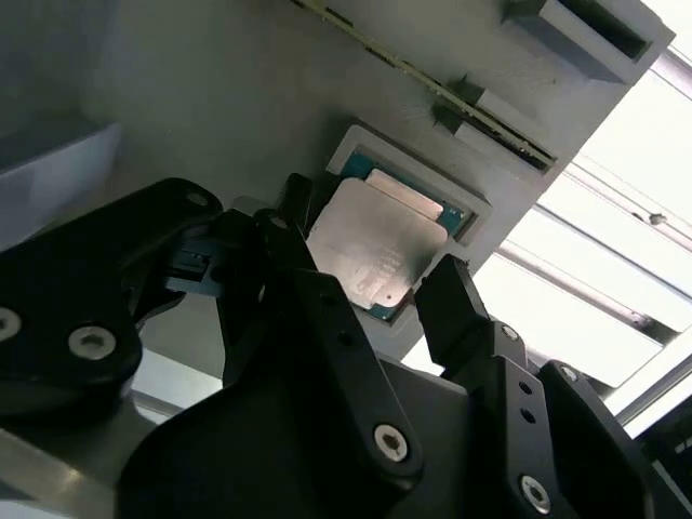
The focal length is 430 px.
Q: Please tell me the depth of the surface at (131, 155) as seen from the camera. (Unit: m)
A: 0.150
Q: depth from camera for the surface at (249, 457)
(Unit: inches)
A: 2.4
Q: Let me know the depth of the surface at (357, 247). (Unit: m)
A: 0.150
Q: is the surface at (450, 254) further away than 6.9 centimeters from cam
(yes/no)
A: Yes
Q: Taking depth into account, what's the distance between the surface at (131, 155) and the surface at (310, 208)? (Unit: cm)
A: 6.6
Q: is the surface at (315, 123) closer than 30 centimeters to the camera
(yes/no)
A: Yes
